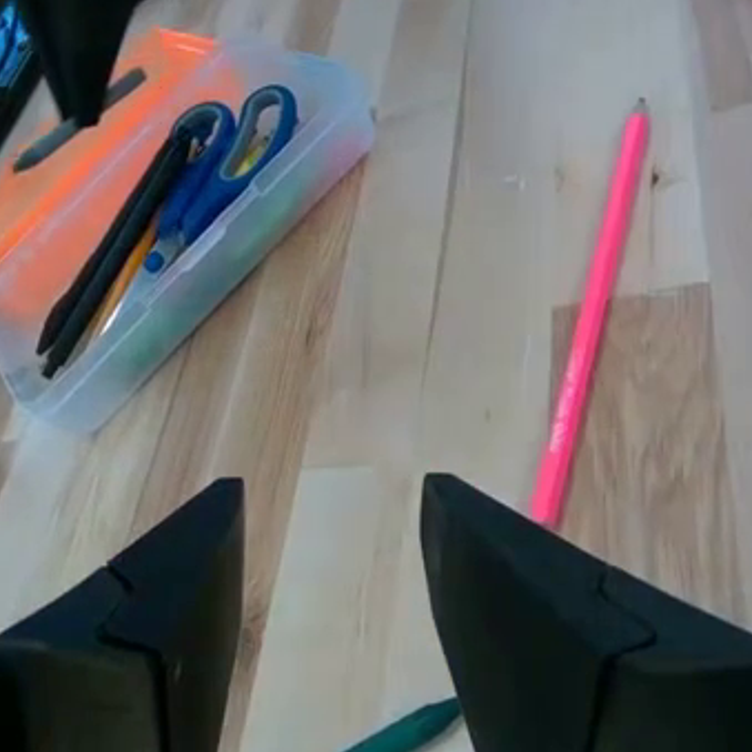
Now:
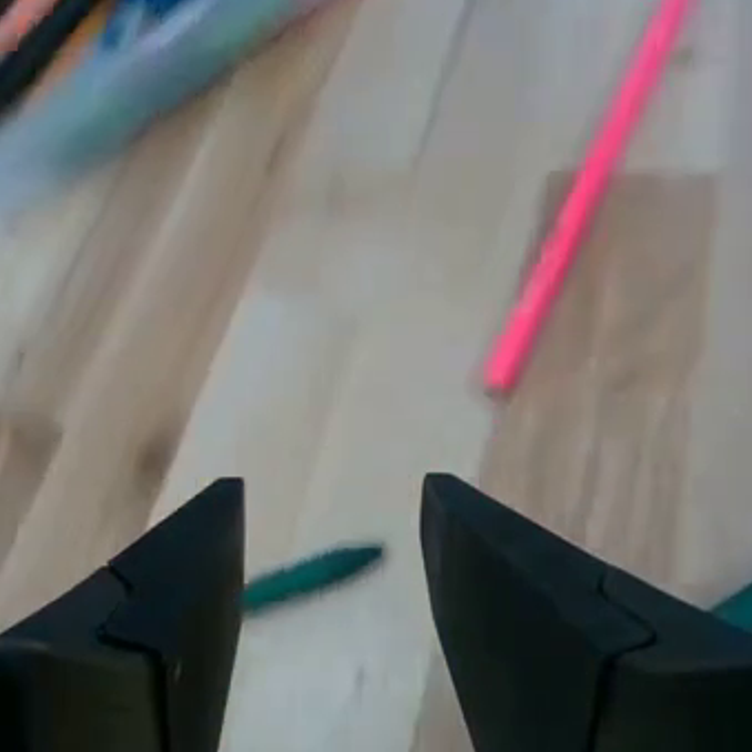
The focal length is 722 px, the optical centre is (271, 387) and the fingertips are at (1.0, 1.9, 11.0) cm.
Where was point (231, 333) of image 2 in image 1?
[296, 507]
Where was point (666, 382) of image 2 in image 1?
[704, 491]
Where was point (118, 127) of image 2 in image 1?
[170, 339]
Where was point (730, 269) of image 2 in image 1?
[741, 369]
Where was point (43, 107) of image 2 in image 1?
[104, 335]
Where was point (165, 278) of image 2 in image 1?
[231, 463]
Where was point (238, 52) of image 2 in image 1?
[262, 252]
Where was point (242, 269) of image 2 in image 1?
[297, 444]
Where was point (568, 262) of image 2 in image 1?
[588, 390]
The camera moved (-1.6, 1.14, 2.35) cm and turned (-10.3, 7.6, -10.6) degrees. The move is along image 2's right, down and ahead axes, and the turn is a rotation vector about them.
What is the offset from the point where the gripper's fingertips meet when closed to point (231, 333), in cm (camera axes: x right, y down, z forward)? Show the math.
Same point in image 1: (296, 507)
Lens distortion: small
Without the rotation = (296, 507) rotated by (10.3, -7.6, 10.6) degrees = (190, 371)
Parallax in x = 190 - 231 = -41 px
Pixels from centre = 190 - 271 = -81 px
Depth = (focal length * move right - pixels from centre * move ahead) / parallax = (722 * (-1.6) - (-81) * 2.35) / (-41) = (-1155.2 - (-190.35)) / (-41) = -964.85 / (-41) = 23.5 cm
Right of the camera = (x - centre x) * depth / focal length = (231 - 271) * 23.5 / 722 = -1.3 cm
Down from the camera = (y - centre y) * depth / focal length = (333 - 387) * 23.5 / 722 = -1.8 cm
From the fingertips = (right, down, depth) - fingertips = (-1.3, -1.8, 23.5) - (1.0, 1.9, 11.0) = (-2.3, -3.7, 12.5) cm
Would closing now pinch that exact spot? no
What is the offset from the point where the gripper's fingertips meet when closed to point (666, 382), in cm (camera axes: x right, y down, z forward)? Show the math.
Same point in image 1: (704, 491)
Lens distortion: small
Without the rotation = (704, 491) rotated by (10.3, -7.6, 10.6) degrees = (565, 422)
Parallax in x = 565 - 666 = -101 px
Pixels from centre = 565 - 271 = 294 px
Depth = (focal length * move right - pixels from centre * move ahead) / parallax = (722 * (-1.6) - 294 * 2.35) / (-101) = (-1155.2 - 690.9) / (-101) = -1846.1 / (-101) = 18.3 cm
Right of the camera = (x - centre x) * depth / focal length = (666 - 271) * 18.3 / 722 = 10.0 cm
Down from the camera = (y - centre y) * depth / focal length = (382 - 387) * 18.3 / 722 = -0.1 cm
From the fingertips = (right, down, depth) - fingertips = (10.0, -0.1, 18.3) - (1.0, 1.9, 11.0) = (9.0, -2.0, 7.3) cm
Would closing now pinch that exact spot? no
